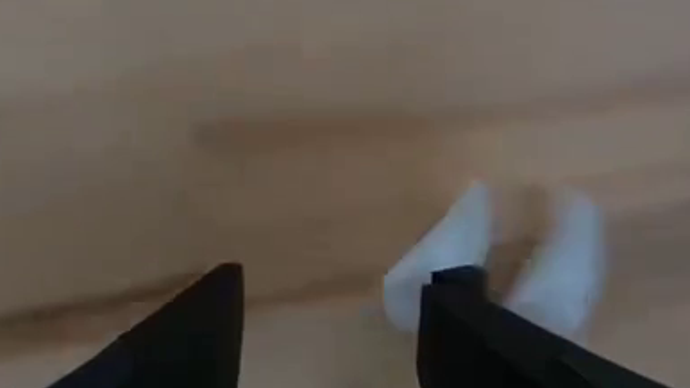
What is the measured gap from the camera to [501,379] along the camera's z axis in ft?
0.24

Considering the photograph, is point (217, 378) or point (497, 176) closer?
point (217, 378)

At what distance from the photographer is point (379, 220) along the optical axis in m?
0.12

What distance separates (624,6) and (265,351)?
106 mm

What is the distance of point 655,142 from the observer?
137 millimetres

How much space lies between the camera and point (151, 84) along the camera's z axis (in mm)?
108

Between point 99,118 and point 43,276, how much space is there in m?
0.03

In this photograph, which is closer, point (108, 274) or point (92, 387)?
point (92, 387)

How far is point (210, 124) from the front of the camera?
112mm

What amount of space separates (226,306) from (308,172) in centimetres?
3.8

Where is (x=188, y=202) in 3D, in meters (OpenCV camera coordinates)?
(-0.032, 0.002, 0.114)

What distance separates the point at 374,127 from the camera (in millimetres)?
119

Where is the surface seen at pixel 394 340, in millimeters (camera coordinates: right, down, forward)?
(10, 32, 127)

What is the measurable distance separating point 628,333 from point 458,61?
0.255ft

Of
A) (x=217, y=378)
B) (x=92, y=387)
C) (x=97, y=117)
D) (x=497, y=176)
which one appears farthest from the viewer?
(x=497, y=176)

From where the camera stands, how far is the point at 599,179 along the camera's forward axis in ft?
0.44

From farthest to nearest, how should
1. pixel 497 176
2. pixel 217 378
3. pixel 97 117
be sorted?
pixel 497 176 > pixel 97 117 > pixel 217 378

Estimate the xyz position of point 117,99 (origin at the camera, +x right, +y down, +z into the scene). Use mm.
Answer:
(-44, -18, 107)

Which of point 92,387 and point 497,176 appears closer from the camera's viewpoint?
point 92,387

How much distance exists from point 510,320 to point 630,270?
0.07 m

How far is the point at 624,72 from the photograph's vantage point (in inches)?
5.22

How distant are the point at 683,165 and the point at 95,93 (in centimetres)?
13.0

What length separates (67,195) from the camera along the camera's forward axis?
0.11 metres
